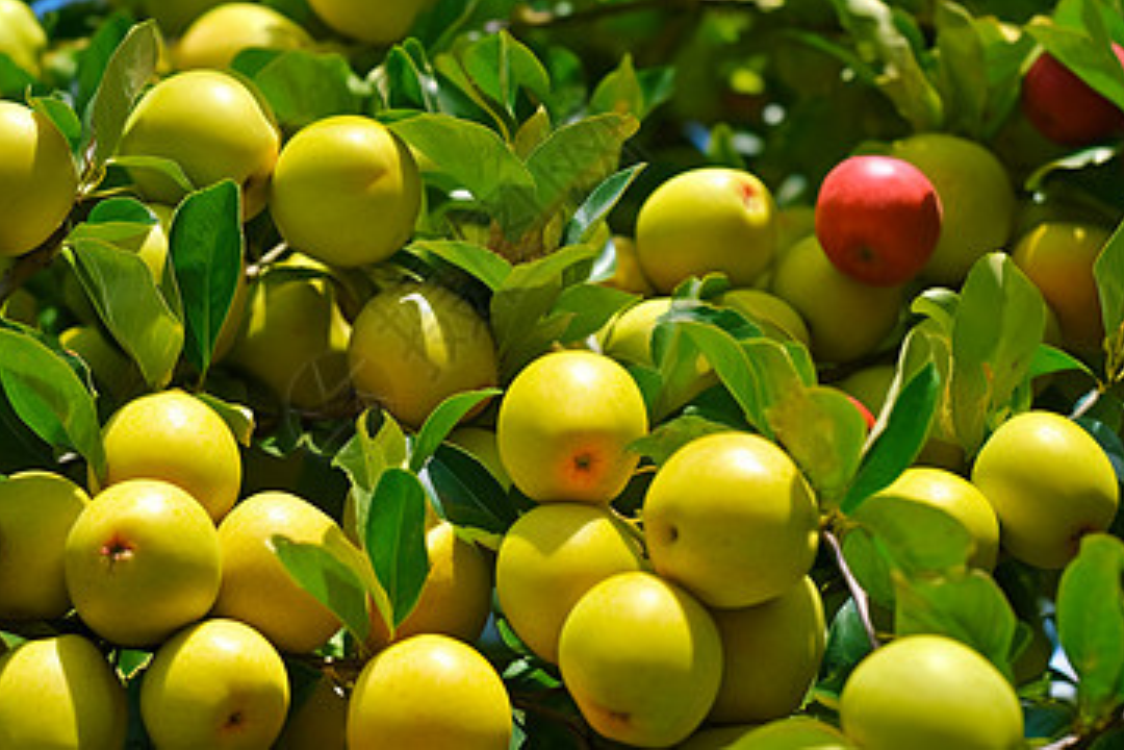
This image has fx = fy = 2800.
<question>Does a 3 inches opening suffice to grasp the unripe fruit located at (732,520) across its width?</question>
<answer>yes</answer>
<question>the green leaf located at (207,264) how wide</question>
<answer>0.8 inches</answer>
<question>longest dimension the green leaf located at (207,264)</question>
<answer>2.3 inches</answer>
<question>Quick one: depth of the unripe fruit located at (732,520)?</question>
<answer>29.6 inches</answer>
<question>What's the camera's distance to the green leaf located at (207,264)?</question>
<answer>33.8 inches</answer>
